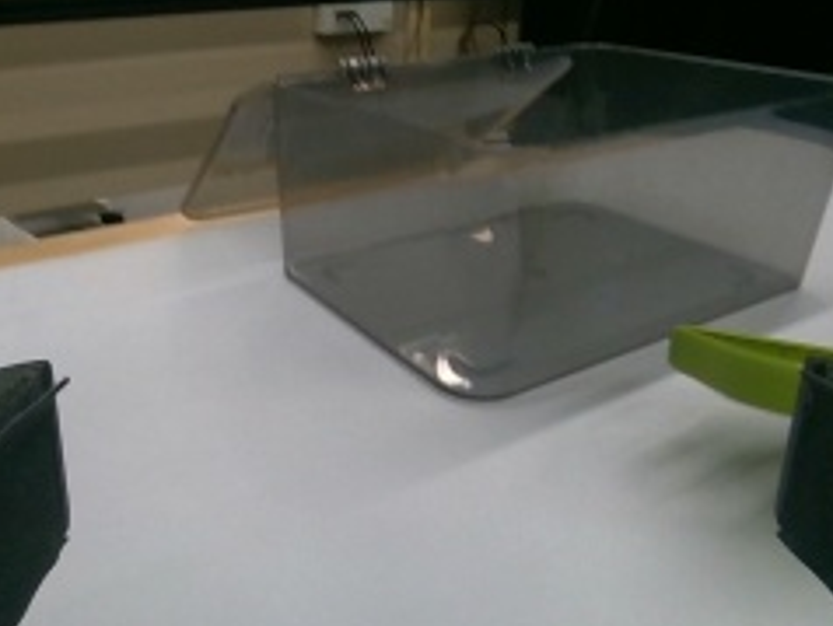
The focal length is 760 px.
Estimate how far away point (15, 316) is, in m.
0.358
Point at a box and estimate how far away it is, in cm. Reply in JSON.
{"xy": [551, 201], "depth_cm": 25.8}
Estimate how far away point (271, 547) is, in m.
0.221
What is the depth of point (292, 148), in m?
0.349
